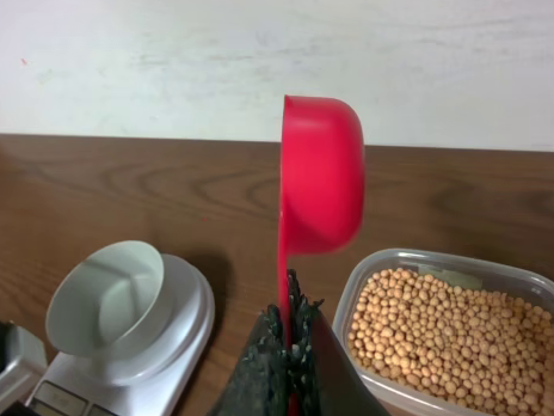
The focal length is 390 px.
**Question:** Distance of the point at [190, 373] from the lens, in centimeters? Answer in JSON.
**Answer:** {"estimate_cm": 36.3}

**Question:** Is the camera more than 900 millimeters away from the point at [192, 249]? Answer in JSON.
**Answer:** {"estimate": false}

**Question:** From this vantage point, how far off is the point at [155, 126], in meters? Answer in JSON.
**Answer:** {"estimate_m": 0.671}

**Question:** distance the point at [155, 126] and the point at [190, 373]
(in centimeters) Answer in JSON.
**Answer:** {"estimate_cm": 44.7}

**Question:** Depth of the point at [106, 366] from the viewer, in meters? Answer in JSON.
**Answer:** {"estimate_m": 0.358}

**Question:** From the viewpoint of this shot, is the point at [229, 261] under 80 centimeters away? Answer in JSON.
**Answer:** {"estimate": true}

